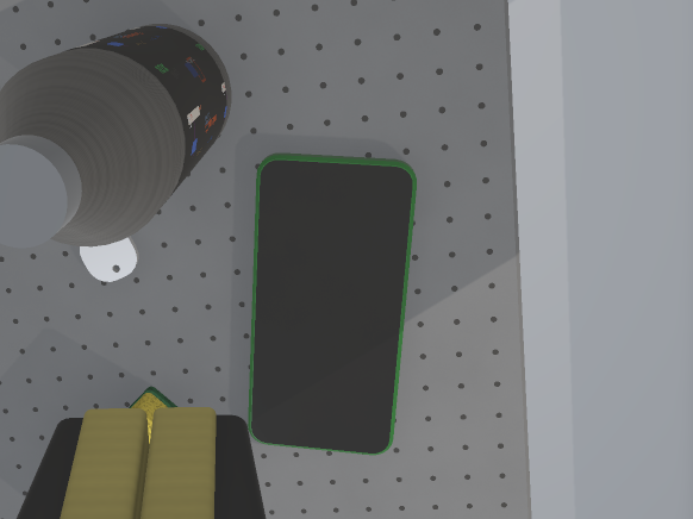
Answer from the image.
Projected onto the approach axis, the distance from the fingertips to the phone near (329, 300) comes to 29 cm.
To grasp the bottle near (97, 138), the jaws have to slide left.
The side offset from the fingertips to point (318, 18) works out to 5 cm right.
